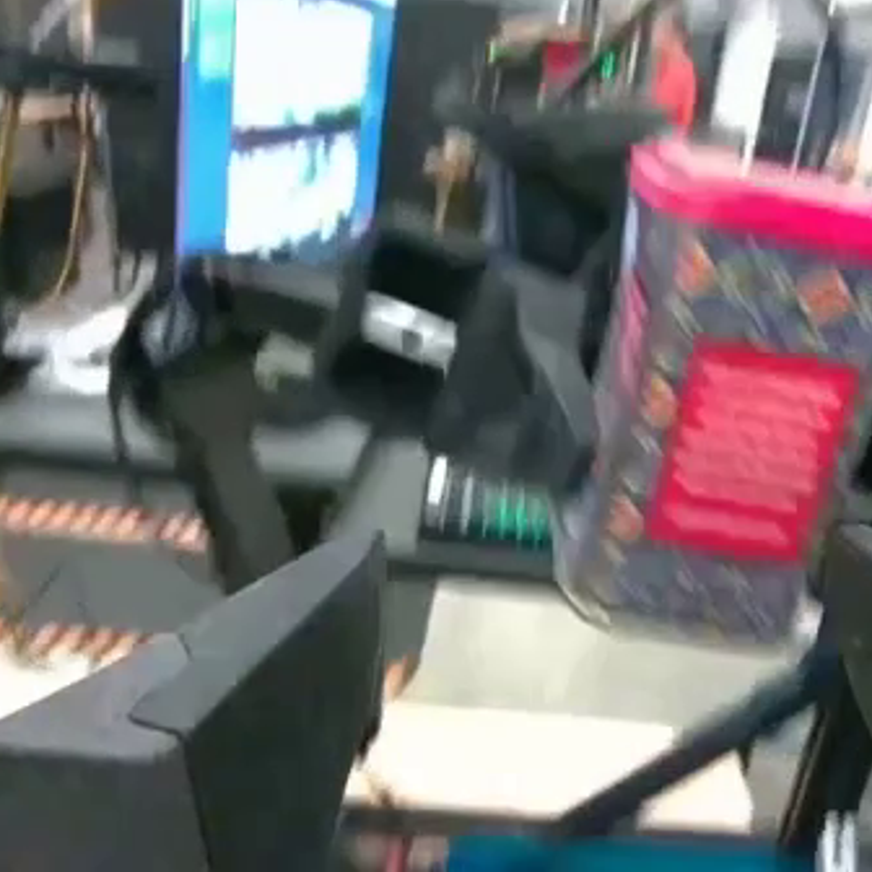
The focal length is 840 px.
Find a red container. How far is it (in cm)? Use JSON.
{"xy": [777, 271], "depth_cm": 12.7}
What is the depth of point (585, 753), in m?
0.722
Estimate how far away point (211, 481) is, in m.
0.508
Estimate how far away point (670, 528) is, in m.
0.146
